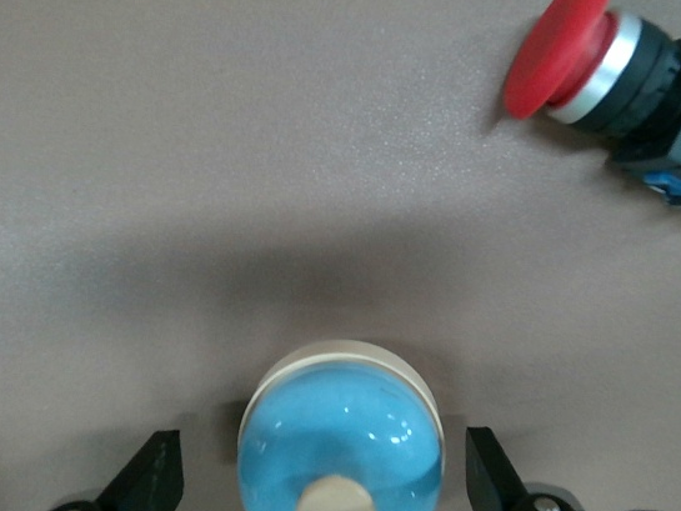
the red push button range from camera (cm): 10.5
the blue bell depth value (cm): 12.0
